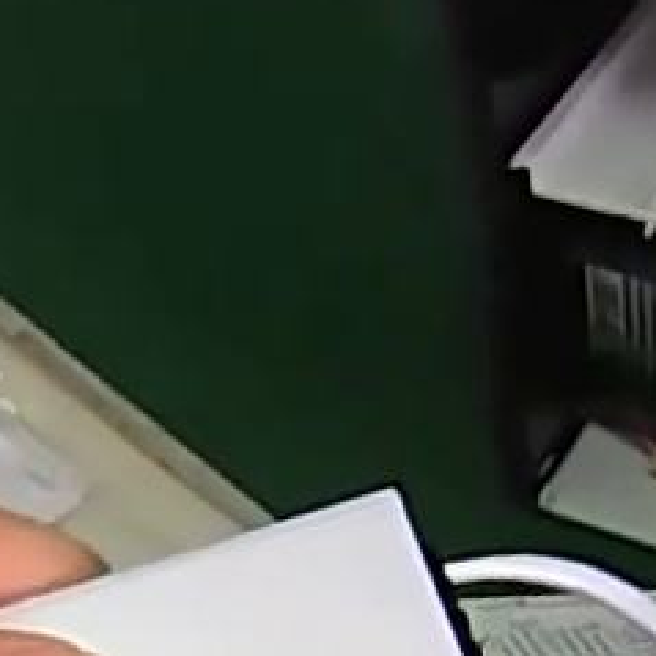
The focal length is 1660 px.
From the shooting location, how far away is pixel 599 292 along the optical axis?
0.688m

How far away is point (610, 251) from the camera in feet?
2.067

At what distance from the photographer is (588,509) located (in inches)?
29.46

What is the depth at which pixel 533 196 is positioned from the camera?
0.631 m

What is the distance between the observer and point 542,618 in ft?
2.195

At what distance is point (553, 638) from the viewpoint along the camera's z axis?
2.170 ft

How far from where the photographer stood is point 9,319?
0.905 meters

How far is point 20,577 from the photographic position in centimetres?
28.3
